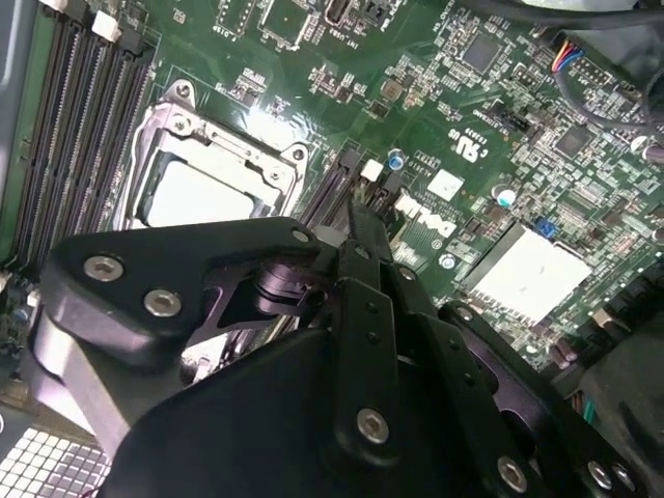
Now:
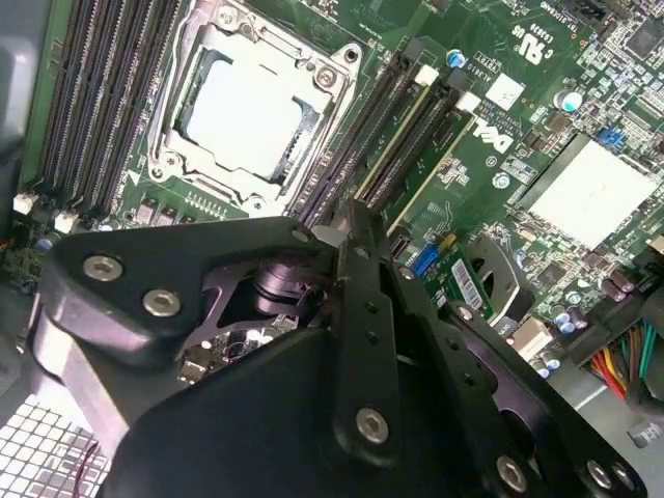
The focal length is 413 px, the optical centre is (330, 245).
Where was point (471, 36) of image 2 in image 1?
[410, 138]
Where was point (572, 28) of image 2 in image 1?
[504, 132]
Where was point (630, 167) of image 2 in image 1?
[566, 252]
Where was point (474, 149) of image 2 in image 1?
[420, 234]
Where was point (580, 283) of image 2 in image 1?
[529, 349]
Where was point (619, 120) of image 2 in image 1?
[555, 210]
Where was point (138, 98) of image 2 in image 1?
[102, 189]
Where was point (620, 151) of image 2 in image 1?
[556, 238]
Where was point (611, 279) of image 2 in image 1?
[557, 346]
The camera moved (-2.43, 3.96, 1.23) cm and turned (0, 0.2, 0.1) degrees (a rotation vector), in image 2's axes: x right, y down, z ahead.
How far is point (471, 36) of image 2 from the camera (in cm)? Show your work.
Same point in image 1: (410, 138)
Lens distortion: small
Corrected for the turn = (410, 138) rotated by (0, -0.2, -0.1) degrees = (408, 138)
Parallax in y = 138 − 36 = 102 px
Pixels from centre = 138 − 245 = -107 px
Depth = (focal length × move down − pixels from centre × move ahead) ÷ parallax = (413 × 3.96 − (-107) × 1.23) ÷ 102 = (1635.48 − (-131.61)) ÷ 102 = 1767.09 ÷ 102 = 17.3 cm
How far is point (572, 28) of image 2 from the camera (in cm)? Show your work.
Same point in image 1: (504, 132)
Lens distortion: small
Corrected for the turn = (504, 132) rotated by (0, -0.2, -0.1) degrees = (502, 132)
Parallax in y = 132 − 28 = 104 px
Pixels from centre = 132 − 245 = -113 px
Depth = (focal length × move down − pixels from centre × move ahead) ÷ parallax = (413 × 3.96 − (-113) × 1.23) ÷ 104 = (1635.48 − (-138.99)) ÷ 104 = 1774.47 ÷ 104 = 17.1 cm
